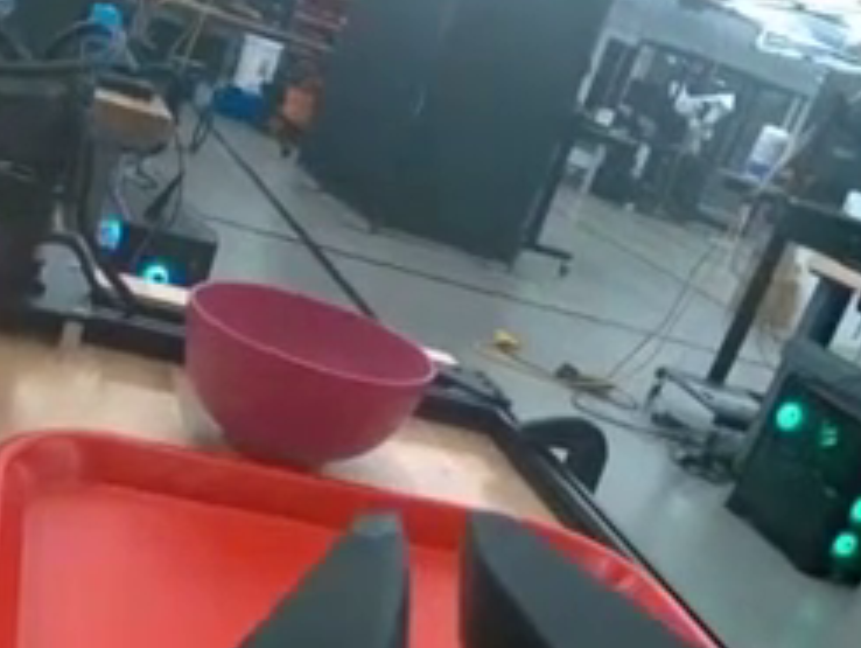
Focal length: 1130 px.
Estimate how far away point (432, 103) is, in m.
5.624
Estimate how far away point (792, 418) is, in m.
3.764
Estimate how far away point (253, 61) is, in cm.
564.5
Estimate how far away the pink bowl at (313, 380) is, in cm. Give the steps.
True size ≈ 13.5 cm
Edges: (186, 345), (409, 419)
Size in pixels = √((409 − 186)² + (419 − 345)²) = 235 px
Distance from the camera = focal length × true size ÷ size in pixels = 1130 × 13.5 ÷ 235 = 64.9 cm
